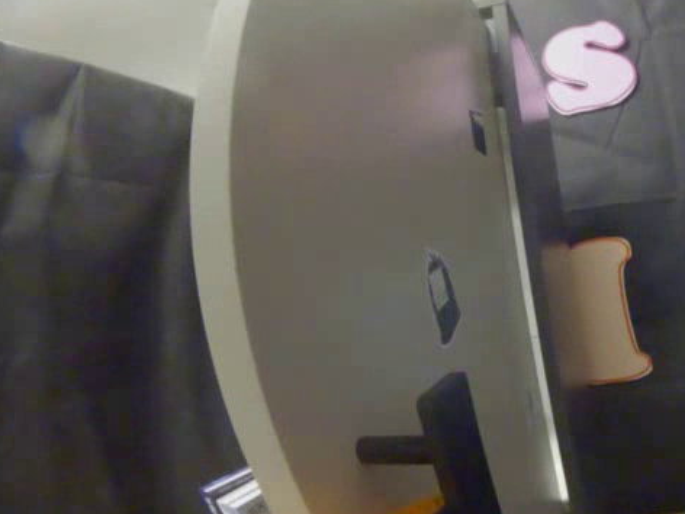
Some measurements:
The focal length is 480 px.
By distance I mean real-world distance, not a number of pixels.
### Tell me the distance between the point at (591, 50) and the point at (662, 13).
16.3cm.

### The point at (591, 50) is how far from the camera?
72.0cm.

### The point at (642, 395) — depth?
67.3cm.

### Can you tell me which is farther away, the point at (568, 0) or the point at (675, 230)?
The point at (568, 0).

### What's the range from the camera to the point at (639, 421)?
67.8cm.

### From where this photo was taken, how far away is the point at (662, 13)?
62.9cm.

